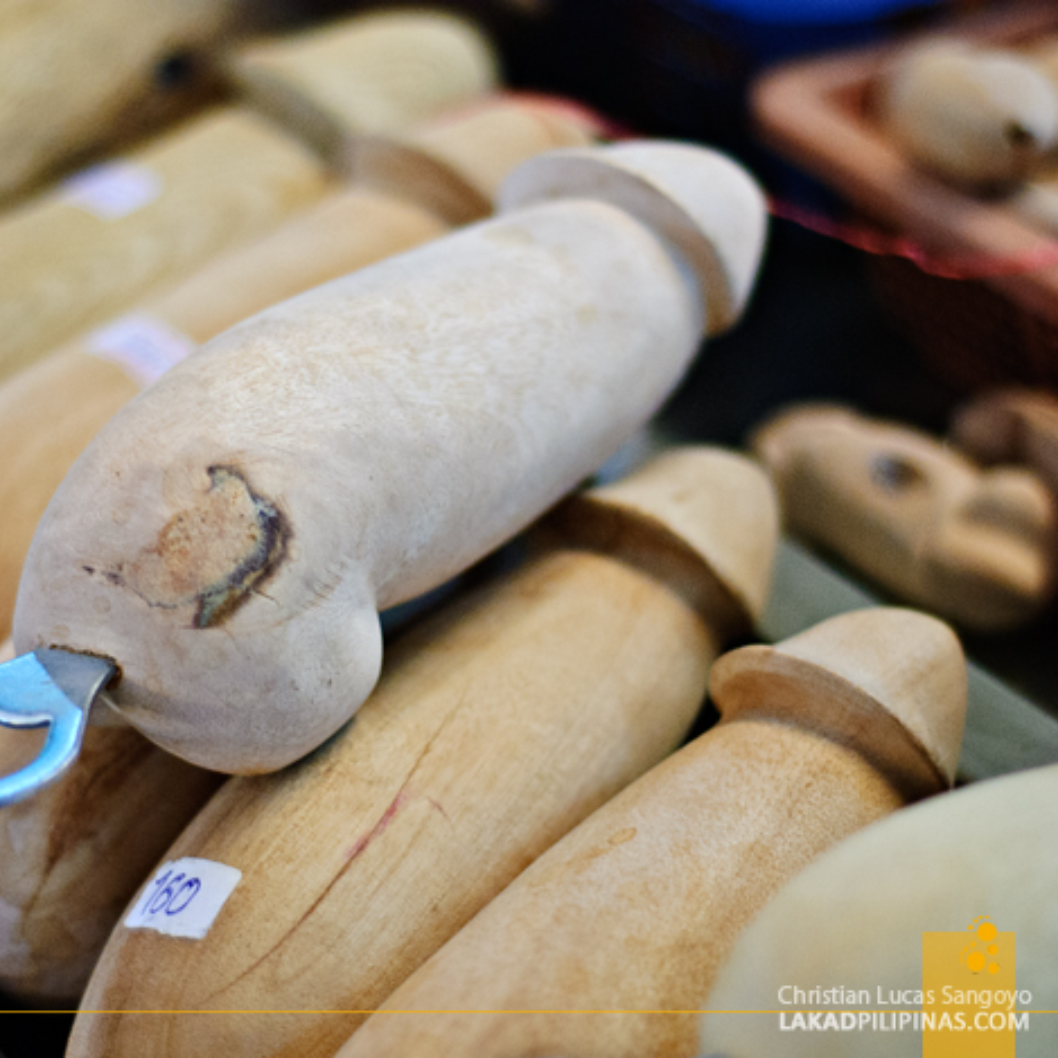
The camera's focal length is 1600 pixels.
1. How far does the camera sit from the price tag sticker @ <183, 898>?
23.0 cm
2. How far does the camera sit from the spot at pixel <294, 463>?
22.0 cm
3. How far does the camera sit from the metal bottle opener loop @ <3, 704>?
21.0 cm
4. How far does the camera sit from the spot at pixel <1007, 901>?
20.8 cm
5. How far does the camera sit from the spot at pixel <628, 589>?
27.0 cm
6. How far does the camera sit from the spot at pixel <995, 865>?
20.9 cm
